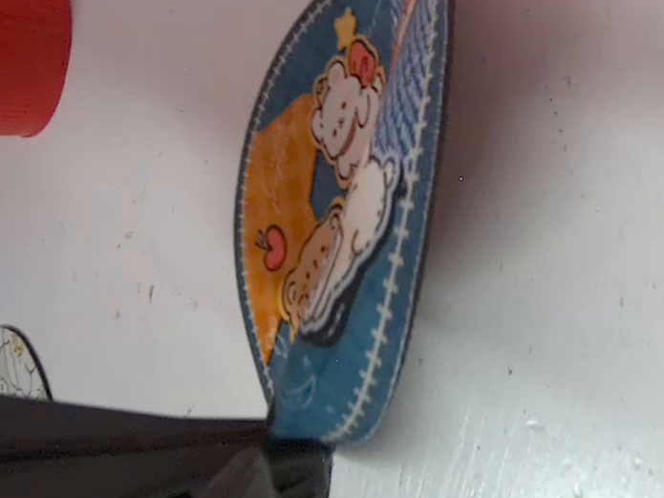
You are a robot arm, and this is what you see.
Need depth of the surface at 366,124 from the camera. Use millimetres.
about 192 mm
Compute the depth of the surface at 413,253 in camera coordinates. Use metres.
about 0.150 m
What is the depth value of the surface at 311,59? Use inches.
about 8.5 in
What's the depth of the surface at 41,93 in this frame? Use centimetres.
about 44.3 cm
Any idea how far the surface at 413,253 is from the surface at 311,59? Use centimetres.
about 9.2 cm
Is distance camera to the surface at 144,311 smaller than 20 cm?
no
